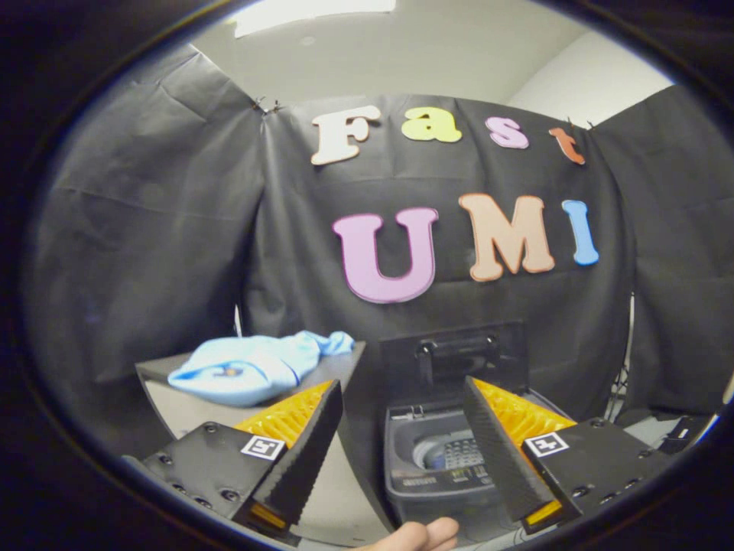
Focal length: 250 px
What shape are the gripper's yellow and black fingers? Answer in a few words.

Tapered wedges, roughly triangular

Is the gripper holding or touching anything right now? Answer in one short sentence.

No, its fingers are open with nothing between them.

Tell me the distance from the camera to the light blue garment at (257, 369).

22.3 cm

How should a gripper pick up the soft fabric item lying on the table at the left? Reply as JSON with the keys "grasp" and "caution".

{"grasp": "pinch a raised, bunched fold of the cloth between the two fingers and lift straight up", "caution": "keep a firm hold so it doesn't slip, and avoid dragging it against edges"}

